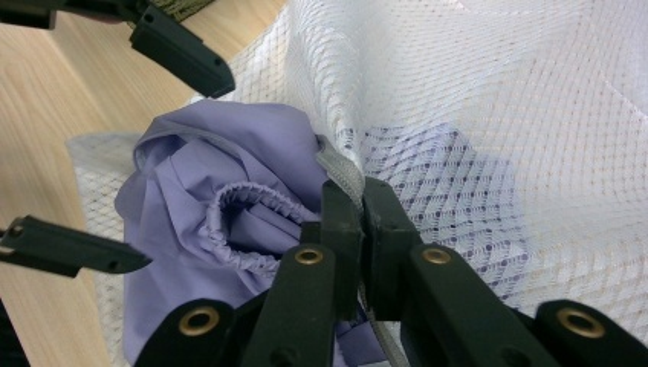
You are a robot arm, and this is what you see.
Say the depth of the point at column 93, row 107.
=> 249 millimeters
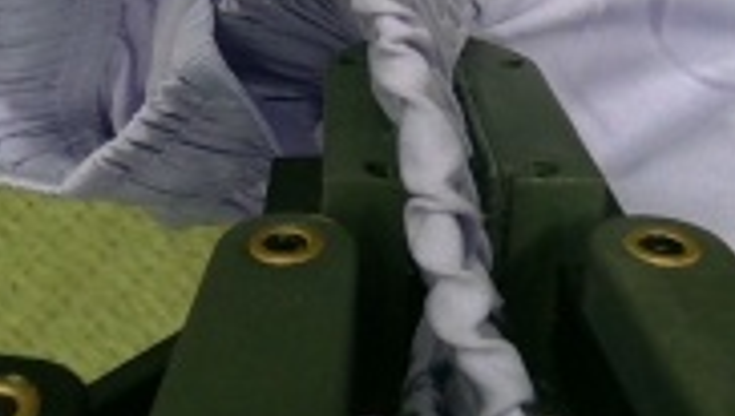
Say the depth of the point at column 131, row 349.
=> 504 millimeters
